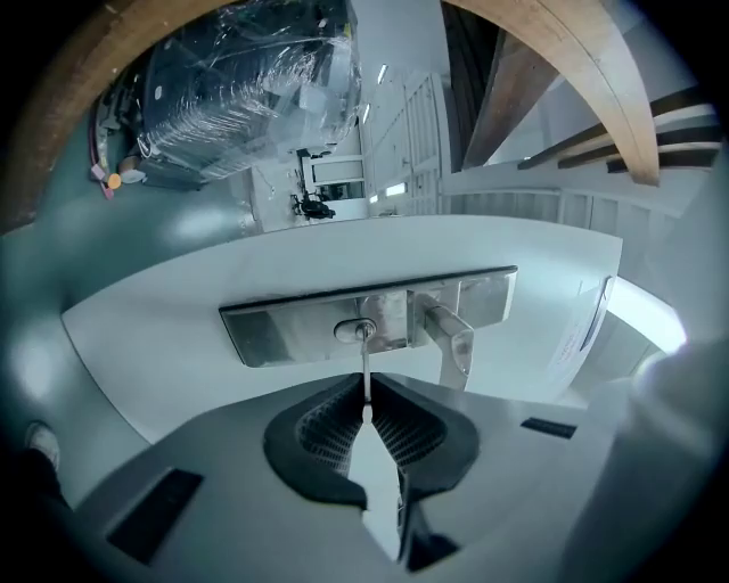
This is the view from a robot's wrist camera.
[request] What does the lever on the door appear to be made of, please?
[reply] It appears to be made of silvery metal.
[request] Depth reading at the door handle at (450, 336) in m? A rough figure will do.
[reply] About 0.13 m.
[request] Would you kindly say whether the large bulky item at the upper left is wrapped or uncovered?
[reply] It is wrapped in clear plastic film.
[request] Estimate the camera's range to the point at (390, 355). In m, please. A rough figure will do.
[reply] About 0.18 m.
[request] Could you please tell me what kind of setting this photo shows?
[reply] An indoor workshop or storage-like space
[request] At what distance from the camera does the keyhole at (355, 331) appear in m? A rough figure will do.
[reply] About 0.16 m.
